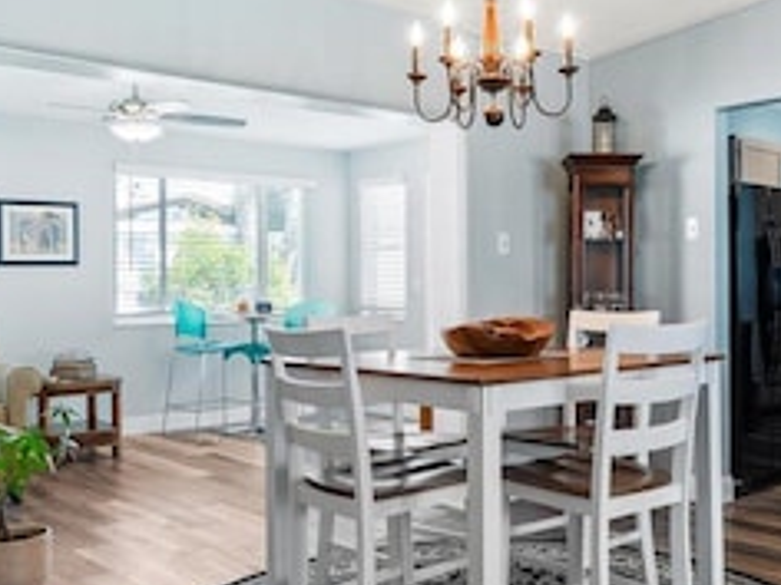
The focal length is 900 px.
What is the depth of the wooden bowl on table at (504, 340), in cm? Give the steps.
Edge pixels: (442, 337), (552, 337)
Real span ≈ 34.1 cm
Span in the image = 552 - 442 = 110 px
Depth = focal length * real span / span in the image = 900 * 34.1 / 110 = 279.0 cm
